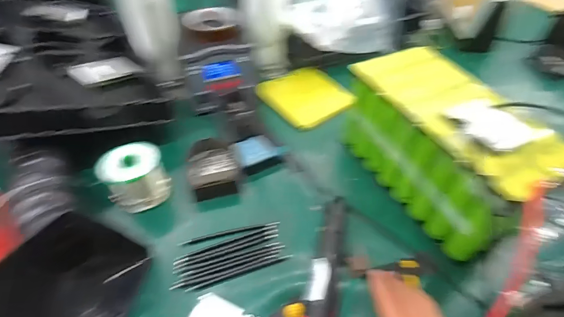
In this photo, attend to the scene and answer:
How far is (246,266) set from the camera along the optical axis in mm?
440

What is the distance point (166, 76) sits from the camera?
631mm

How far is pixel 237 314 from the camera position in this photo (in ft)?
1.274

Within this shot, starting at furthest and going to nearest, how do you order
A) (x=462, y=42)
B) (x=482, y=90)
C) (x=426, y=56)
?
(x=462, y=42) → (x=426, y=56) → (x=482, y=90)

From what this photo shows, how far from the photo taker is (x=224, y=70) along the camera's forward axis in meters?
0.602

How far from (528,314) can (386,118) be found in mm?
965

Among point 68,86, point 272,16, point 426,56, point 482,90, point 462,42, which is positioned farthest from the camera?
point 462,42

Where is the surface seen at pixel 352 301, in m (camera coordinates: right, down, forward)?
(0.084, 0.171, 0.403)

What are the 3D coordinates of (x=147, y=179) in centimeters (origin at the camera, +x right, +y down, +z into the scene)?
(-18.6, 2.9, 48.0)

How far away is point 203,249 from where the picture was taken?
0.457 m

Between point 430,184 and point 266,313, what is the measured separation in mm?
257

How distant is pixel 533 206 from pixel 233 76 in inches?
20.67

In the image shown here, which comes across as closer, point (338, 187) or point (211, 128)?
point (338, 187)

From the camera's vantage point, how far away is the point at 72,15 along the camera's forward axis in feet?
2.391

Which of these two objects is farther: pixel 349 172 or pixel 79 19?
pixel 79 19

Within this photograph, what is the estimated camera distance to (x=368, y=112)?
19.67 inches

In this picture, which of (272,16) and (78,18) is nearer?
(272,16)

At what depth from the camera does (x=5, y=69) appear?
1.715ft

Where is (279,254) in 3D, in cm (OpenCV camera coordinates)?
(-0.4, 12.6, 45.0)

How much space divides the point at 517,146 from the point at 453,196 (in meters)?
0.087

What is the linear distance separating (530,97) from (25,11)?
1.129 metres

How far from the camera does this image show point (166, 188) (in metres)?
0.511

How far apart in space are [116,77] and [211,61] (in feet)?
0.519
